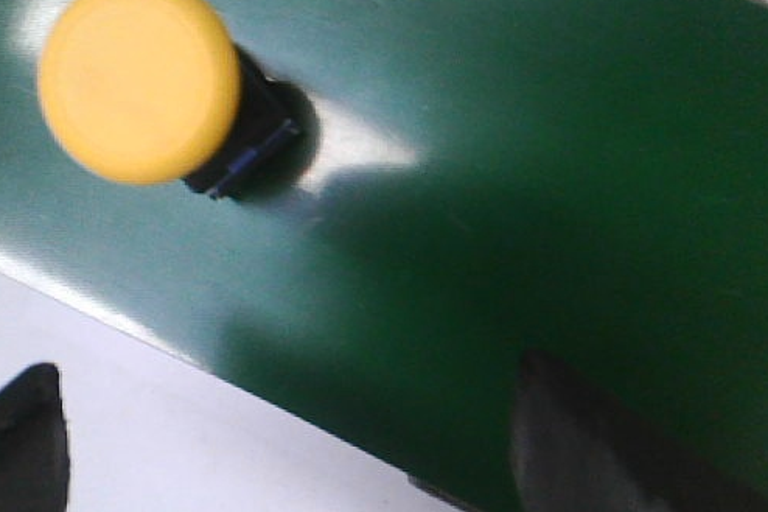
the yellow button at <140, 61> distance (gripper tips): 6.8 cm.
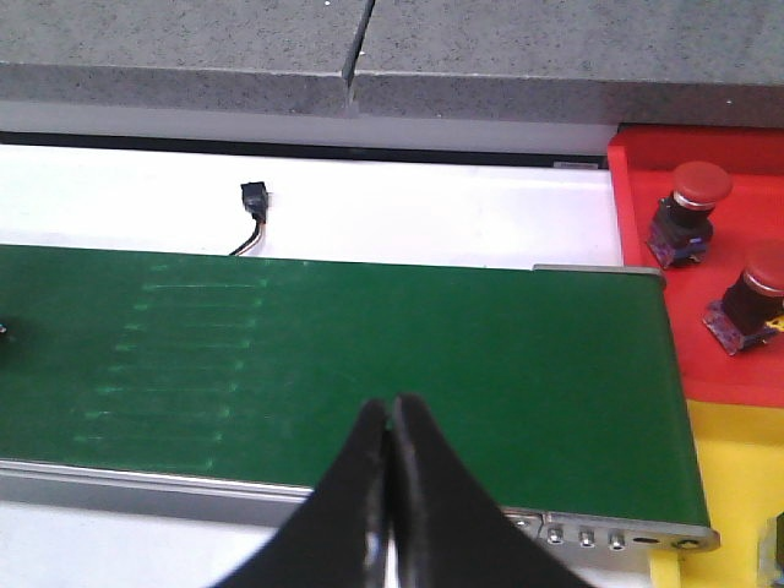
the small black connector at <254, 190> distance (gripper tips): 43.3 cm.
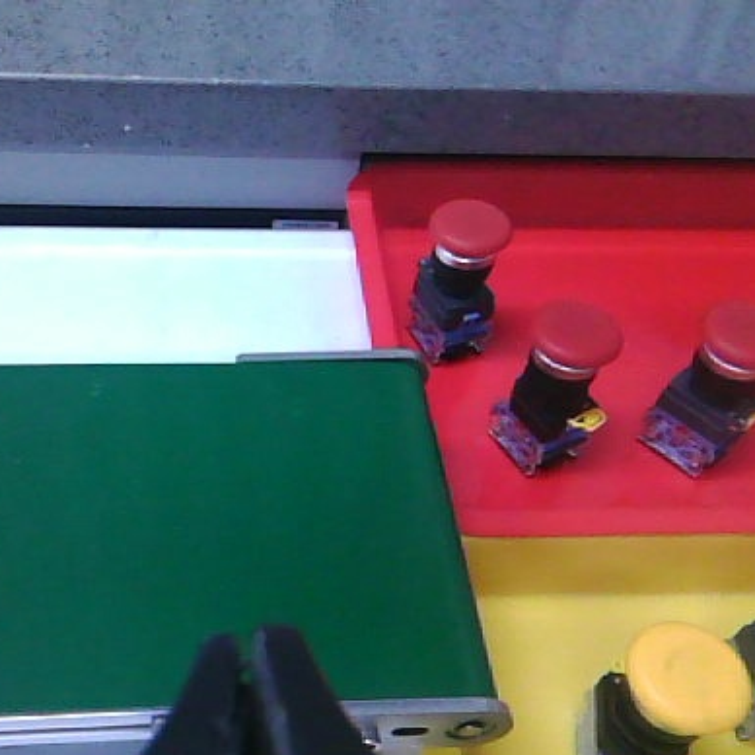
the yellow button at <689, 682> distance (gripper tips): 22.9 cm.
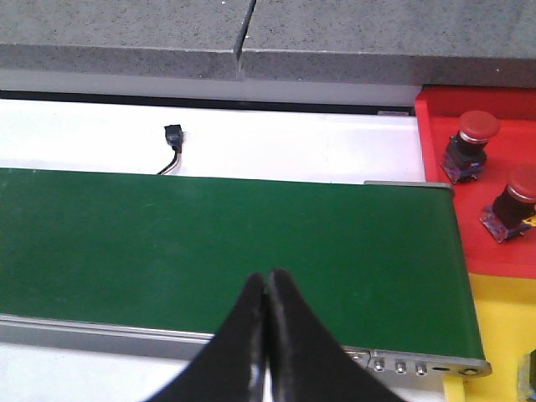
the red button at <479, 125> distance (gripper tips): 36.2 cm.
